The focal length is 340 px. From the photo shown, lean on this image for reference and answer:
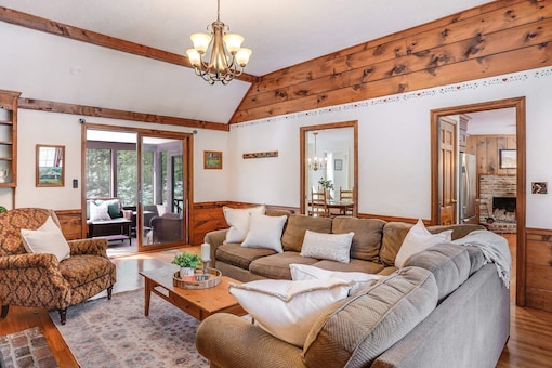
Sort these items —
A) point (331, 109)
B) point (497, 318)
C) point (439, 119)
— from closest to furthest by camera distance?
point (497, 318), point (439, 119), point (331, 109)

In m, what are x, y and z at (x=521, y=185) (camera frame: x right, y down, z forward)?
(2.44, 0.01, 3.58)

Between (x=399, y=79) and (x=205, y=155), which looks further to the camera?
(x=205, y=155)

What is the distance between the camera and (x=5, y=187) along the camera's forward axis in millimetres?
4409

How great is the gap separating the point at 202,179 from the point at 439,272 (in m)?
5.50

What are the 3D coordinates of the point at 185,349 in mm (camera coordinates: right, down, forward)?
(-689, 1249, 2591)

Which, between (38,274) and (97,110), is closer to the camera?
(38,274)

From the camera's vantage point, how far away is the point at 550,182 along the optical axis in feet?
11.2

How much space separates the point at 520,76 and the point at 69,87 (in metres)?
5.50

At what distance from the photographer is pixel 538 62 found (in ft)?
11.3

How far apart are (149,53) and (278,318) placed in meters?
4.28

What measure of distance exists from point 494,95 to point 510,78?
21cm

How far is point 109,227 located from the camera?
21.1ft

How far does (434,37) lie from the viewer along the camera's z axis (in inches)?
160

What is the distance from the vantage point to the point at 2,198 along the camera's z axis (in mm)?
4420

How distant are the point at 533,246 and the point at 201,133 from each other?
17.2 feet

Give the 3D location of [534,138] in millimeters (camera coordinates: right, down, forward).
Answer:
(2518, -453, 3506)

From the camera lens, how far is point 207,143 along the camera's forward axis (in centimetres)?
666

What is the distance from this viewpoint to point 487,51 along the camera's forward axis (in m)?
3.73

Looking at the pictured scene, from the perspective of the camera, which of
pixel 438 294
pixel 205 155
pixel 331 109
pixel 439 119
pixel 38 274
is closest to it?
pixel 438 294

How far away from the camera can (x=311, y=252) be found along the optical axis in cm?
357

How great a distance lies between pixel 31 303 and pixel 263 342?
8.93ft

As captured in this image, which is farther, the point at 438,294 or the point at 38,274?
the point at 38,274
